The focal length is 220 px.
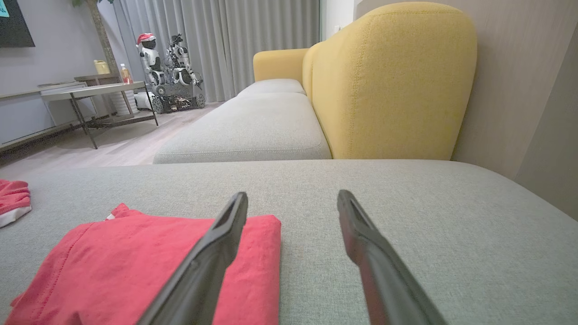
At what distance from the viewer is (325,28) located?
2748 millimetres

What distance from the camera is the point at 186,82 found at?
3.11 metres

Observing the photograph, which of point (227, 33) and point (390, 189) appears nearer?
point (390, 189)

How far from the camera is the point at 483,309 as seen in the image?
180mm

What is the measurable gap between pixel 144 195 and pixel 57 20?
346.2cm

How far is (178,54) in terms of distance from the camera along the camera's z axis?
117.89 inches

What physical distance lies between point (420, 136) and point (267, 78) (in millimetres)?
2543

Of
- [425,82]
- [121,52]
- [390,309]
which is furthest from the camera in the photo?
[121,52]

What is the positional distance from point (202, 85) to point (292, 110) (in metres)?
3.04

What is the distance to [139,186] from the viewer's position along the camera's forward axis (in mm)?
383

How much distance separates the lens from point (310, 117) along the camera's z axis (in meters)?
0.93

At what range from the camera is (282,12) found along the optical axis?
122.36 inches

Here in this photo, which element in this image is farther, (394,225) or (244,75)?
(244,75)

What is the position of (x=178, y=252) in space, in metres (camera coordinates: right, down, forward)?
(-0.098, 0.063, 0.195)

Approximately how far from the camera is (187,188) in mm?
368

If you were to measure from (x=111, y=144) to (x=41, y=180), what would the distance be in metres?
1.80

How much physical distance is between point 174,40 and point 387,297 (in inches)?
151.88

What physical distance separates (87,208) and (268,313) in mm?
340

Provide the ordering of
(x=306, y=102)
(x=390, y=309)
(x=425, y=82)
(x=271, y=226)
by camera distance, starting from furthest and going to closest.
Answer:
(x=306, y=102), (x=425, y=82), (x=271, y=226), (x=390, y=309)

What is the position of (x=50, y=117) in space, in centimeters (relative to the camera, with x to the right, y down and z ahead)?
(-217.9, -57.6, 192.8)

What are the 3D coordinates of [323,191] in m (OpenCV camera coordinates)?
(0.051, 0.017, 0.337)

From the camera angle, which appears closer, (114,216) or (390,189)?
(114,216)

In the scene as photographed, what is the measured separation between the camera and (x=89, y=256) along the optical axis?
0.19m
